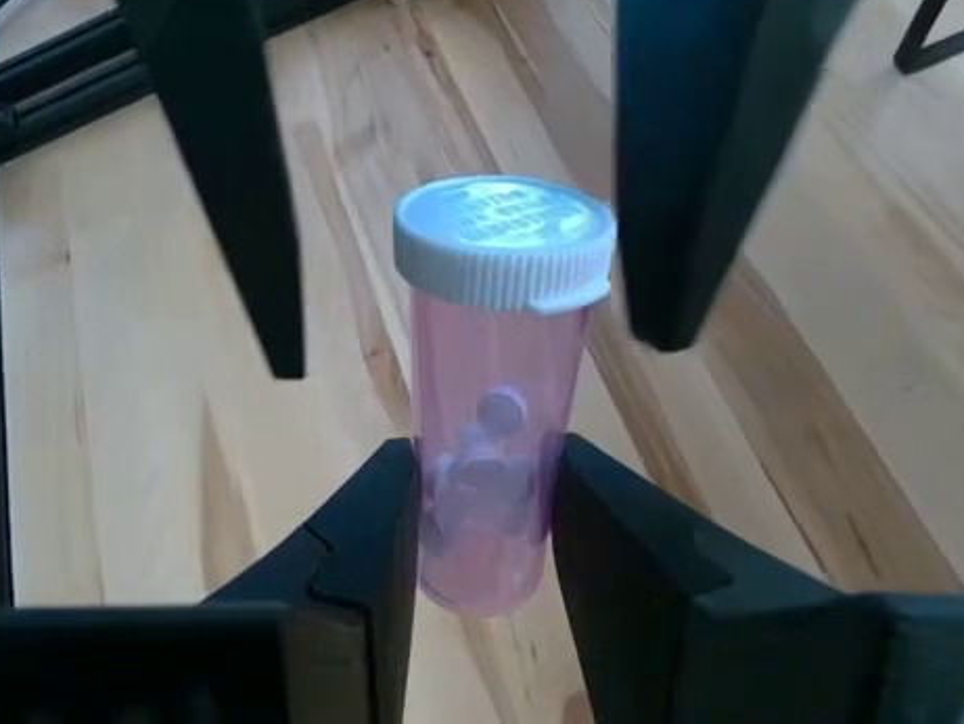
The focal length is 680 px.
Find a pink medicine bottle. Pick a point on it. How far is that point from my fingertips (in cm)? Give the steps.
Where the fingertips would meet: at (486, 464), depth: about 10.9 cm
Pink medicine bottle: at (505, 239), depth: about 8.0 cm
Ahead = object depth - fingertip depth = 8.0 - 10.9 = -2.9 cm
Right of the fingertips: about -0.1 cm
Down from the fingertips: about -3.1 cm
Total distance = sqrt(ahead^2 + right^2 + down^2) = sqrt((-2.9)^2 + (-0.1)^2 + (-3.1)^2) = 4.2 cm
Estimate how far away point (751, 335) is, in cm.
30.7
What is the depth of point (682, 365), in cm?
30.9
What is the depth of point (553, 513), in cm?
9.8
